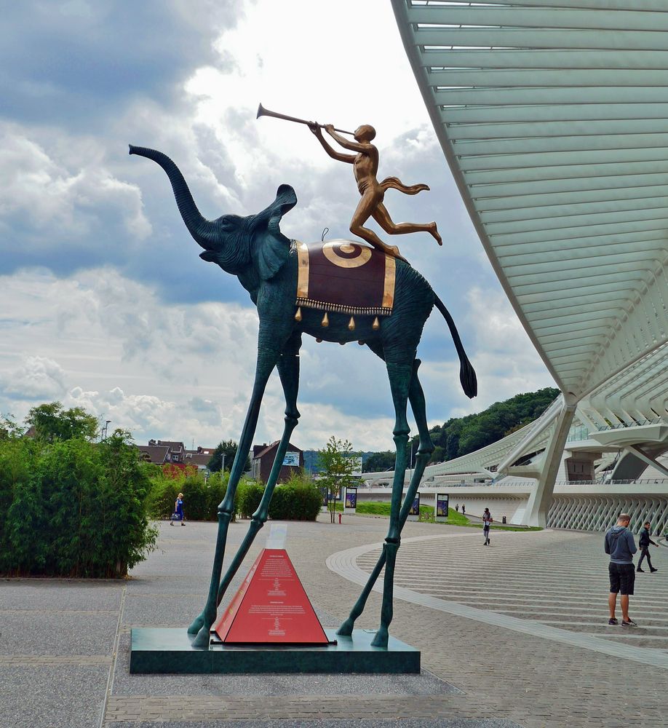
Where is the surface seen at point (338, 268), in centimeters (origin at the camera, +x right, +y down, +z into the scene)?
(4, -88, 668)

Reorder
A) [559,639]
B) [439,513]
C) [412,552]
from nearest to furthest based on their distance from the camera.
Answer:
[559,639]
[412,552]
[439,513]

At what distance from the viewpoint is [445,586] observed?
1379 centimetres

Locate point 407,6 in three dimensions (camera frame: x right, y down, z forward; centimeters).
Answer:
(98, -477, 966)

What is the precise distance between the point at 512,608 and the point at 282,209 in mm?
7501

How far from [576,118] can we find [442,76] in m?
2.69

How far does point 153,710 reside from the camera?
4.54 m

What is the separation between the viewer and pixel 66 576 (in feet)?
40.3

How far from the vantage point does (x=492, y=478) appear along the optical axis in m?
71.7

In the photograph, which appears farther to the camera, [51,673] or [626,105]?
[626,105]

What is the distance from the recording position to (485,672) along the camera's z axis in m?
6.32

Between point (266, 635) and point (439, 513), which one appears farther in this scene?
point (439, 513)

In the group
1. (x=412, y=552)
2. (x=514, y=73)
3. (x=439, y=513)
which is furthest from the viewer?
(x=439, y=513)

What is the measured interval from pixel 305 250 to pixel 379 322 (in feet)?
3.14

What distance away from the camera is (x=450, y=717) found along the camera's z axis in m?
4.75

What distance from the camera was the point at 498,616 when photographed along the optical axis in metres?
10.3

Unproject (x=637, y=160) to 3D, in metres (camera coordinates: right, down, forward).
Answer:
(5.88, -3.94, 14.03)

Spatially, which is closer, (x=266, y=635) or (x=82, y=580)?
(x=266, y=635)

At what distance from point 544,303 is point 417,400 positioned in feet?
49.6

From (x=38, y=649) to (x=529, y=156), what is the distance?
472 inches

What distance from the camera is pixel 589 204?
1608cm

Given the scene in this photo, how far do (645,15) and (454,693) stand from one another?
929 centimetres

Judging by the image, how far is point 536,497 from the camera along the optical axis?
152 ft
